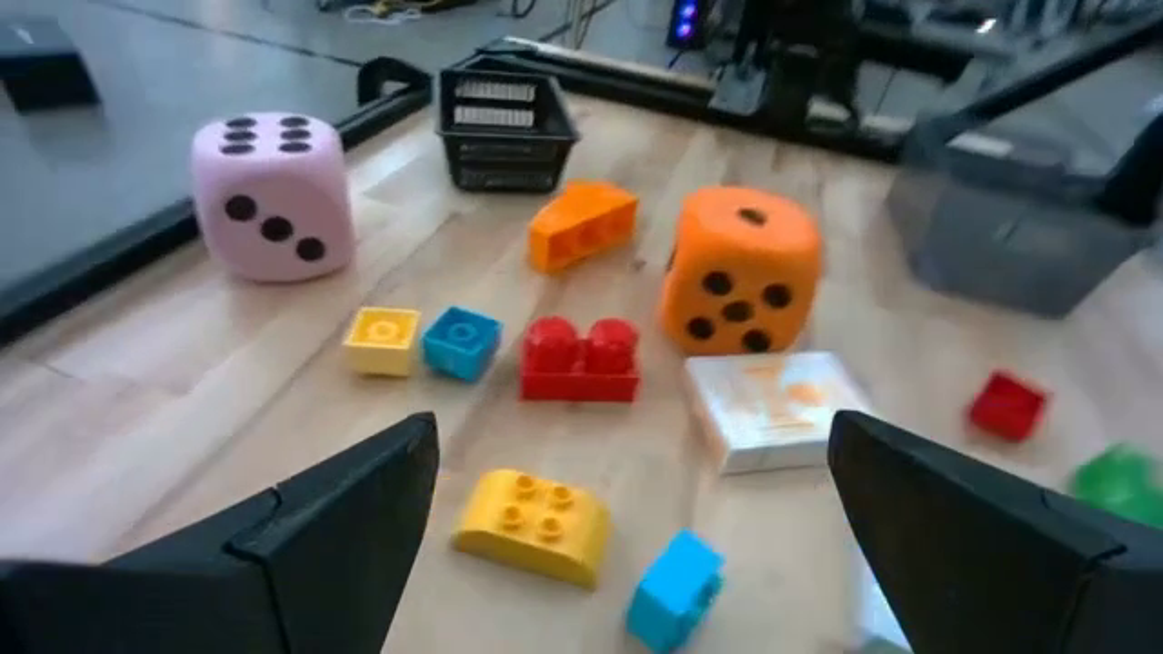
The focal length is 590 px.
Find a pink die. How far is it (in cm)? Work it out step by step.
Position in the image: (273, 208)
Opposite edges: (260, 112), (282, 280)
Apparent span = √((282 − 260)² + (280 − 112)²) = 169 px
Actual span ≈ 10.3 cm
Depth = focal length × actual span / apparent span = 590 × 10.3 / 169 = 36.0 cm
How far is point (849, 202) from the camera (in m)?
0.559
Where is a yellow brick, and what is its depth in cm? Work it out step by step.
Position in the image: (535, 520)
Opposite edges: (468, 504), (604, 544)
Apparent span = √((604 − 468)² + (544 − 504)²) = 142 px
Actual span ≈ 5.9 cm
Depth = focal length × actual span / apparent span = 590 × 5.9 / 142 = 24.5 cm
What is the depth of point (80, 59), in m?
2.353
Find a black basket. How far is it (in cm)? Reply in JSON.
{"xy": [498, 109], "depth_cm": 57.5}
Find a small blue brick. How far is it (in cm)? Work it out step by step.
Position in the image: (680, 584)
Opposite edges: (647, 573), (704, 615)
Apparent span = √((704 − 647)² + (615 − 573)²) = 71 px
Actual span ≈ 2.6 cm
Depth = focal length × actual span / apparent span = 590 × 2.6 / 71 = 21.6 cm
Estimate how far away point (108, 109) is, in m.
2.432
